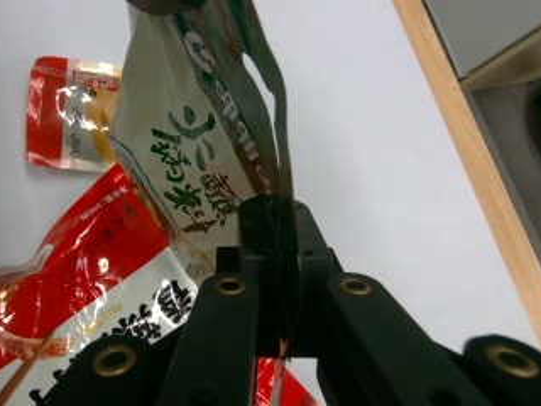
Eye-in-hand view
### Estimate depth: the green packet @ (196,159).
12.3 centimetres

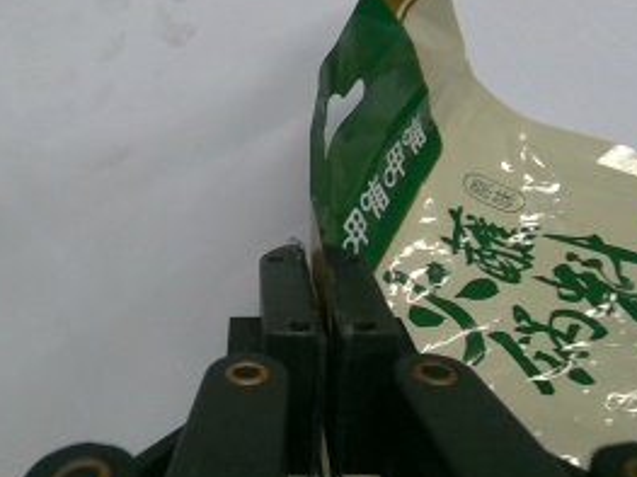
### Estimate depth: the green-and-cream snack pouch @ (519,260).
14.0 centimetres

